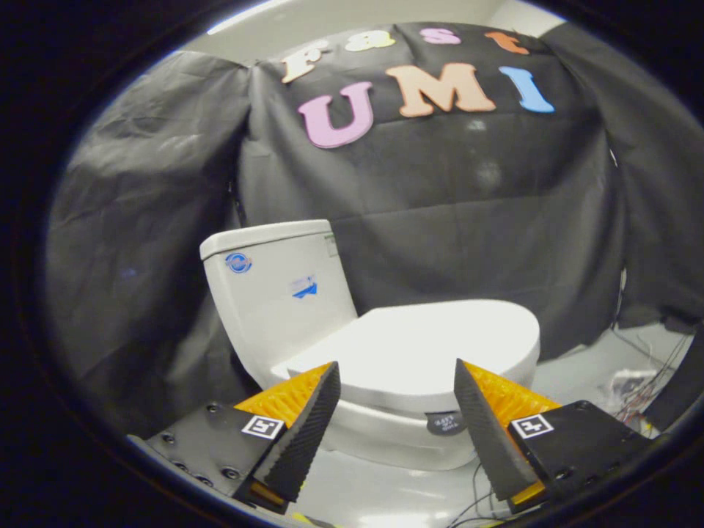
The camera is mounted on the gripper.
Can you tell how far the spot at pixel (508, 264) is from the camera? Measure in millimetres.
The depth is 659 millimetres.
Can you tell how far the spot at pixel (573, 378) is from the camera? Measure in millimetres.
The depth is 424 millimetres.
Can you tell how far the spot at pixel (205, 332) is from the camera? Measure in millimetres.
The depth is 536 millimetres.
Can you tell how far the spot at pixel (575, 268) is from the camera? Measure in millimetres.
The depth is 562 millimetres.
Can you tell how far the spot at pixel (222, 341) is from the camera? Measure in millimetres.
The depth is 544 millimetres.
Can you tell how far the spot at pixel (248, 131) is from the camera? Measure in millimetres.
The depth is 867 millimetres.
